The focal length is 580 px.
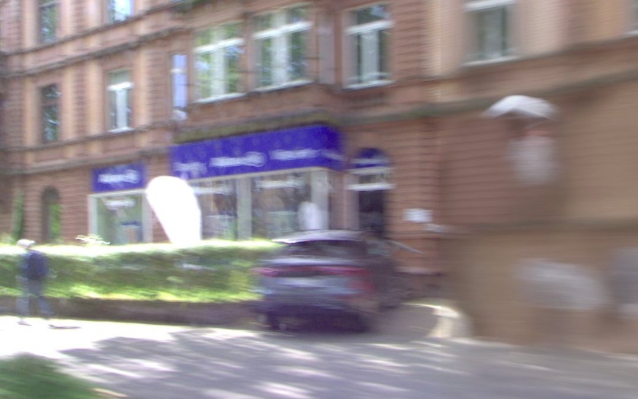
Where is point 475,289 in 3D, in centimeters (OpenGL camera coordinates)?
(402, -228, -1568)

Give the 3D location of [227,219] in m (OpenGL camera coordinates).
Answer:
(-2.67, -0.54, -16.89)

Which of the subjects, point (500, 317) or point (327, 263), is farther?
point (500, 317)

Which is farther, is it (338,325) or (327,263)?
(338,325)

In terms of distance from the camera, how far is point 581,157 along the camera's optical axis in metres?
14.5

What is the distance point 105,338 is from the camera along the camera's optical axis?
9306mm

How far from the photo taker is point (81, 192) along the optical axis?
20.8 metres

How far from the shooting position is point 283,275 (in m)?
9.50

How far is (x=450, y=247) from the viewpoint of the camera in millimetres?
16042

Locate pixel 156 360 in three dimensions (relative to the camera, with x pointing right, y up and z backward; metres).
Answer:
(-2.18, -2.07, -7.48)

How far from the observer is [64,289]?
12.8 meters

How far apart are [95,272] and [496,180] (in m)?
10.2

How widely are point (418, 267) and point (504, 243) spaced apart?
2.18 m

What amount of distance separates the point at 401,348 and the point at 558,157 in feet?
28.8

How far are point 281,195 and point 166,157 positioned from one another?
176 inches

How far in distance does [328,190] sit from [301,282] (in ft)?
25.1

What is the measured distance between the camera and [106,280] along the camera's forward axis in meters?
12.3

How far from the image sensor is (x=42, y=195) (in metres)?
21.9

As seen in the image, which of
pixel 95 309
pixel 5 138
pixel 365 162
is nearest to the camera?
pixel 95 309

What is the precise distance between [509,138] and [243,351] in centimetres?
1012

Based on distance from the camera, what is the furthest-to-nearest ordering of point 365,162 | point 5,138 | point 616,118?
point 5,138, point 365,162, point 616,118

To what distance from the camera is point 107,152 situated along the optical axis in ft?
67.2
